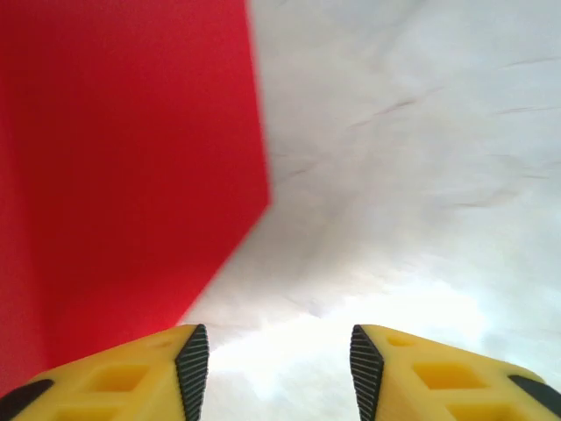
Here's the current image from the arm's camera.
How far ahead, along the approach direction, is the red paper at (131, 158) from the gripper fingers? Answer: About 0.055m.
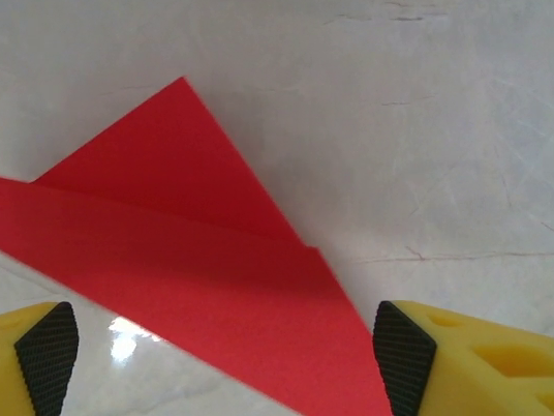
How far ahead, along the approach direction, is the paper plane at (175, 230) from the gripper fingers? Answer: About 0.038m.
